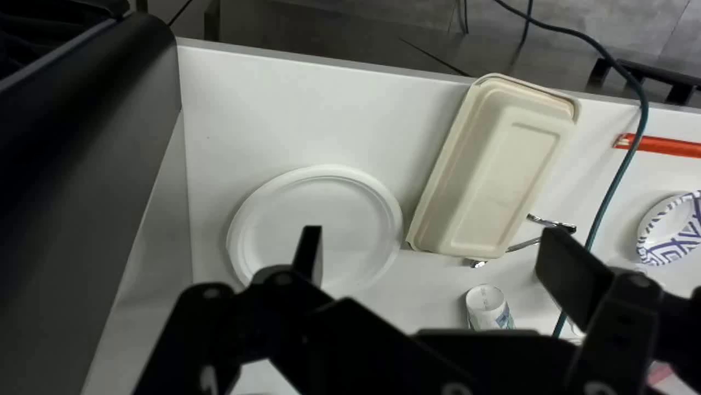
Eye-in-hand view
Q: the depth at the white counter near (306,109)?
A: approx. 44.1 centimetres
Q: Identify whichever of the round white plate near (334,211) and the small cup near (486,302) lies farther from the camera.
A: the small cup
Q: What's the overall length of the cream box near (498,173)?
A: approx. 21.8 centimetres
